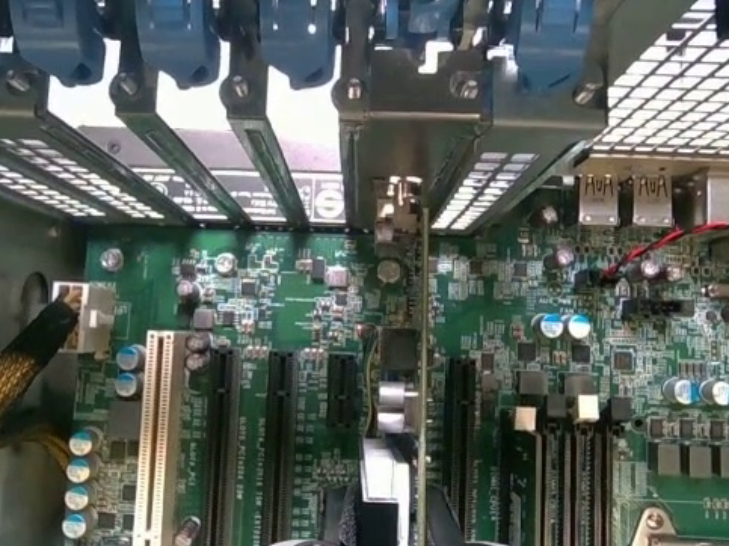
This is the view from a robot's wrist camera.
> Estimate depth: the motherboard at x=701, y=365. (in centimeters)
21.2 cm
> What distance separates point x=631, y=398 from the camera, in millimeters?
210 mm
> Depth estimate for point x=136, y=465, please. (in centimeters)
20.4 cm
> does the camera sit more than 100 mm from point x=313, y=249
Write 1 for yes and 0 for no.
1
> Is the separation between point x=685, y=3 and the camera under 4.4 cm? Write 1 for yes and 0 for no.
0
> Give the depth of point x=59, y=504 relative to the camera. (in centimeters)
20.7 cm
